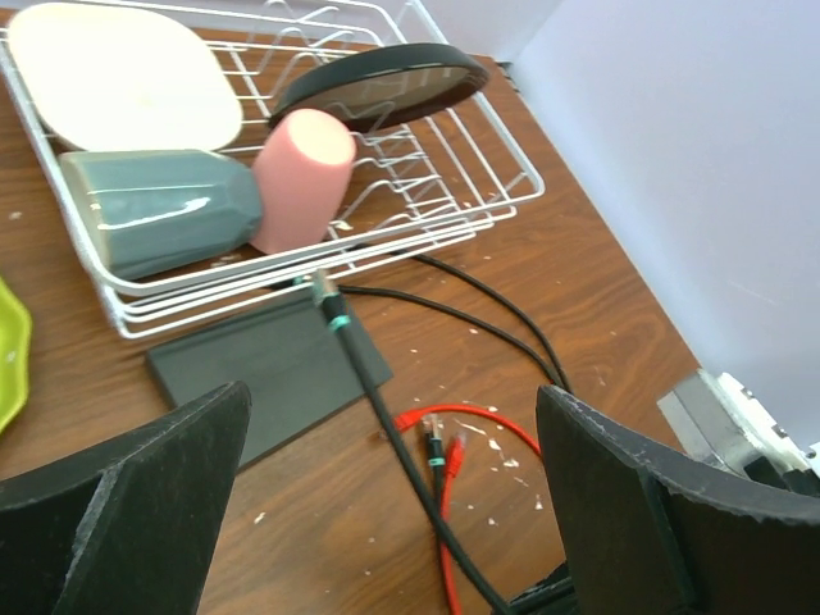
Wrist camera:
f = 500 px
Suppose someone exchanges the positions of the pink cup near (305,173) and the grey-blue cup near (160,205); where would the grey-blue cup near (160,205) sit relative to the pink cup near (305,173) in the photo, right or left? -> right
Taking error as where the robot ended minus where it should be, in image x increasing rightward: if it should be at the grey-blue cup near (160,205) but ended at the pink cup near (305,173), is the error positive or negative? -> positive
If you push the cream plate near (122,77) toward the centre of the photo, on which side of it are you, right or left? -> left
